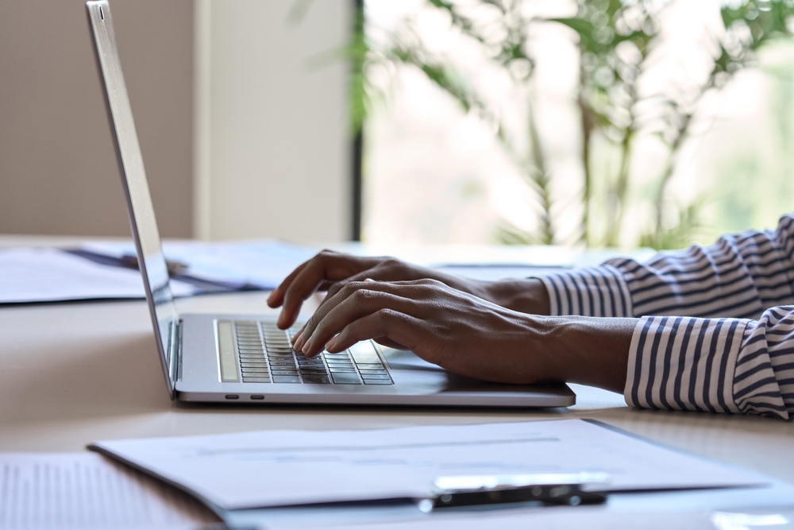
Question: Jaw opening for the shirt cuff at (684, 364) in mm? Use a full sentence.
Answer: The width across the shirt cuff at (684, 364) works out to 66 millimetres.

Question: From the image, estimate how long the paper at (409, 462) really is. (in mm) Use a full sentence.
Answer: The longest side of the paper at (409, 462) is approximately 313 millimetres.

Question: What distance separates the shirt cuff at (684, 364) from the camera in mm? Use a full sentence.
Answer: The estimated depth of the shirt cuff at (684, 364) from the camera is 698 millimetres.

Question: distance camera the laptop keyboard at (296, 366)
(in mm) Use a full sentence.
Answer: The laptop keyboard at (296, 366) has a depth from the camera of 726 millimetres.

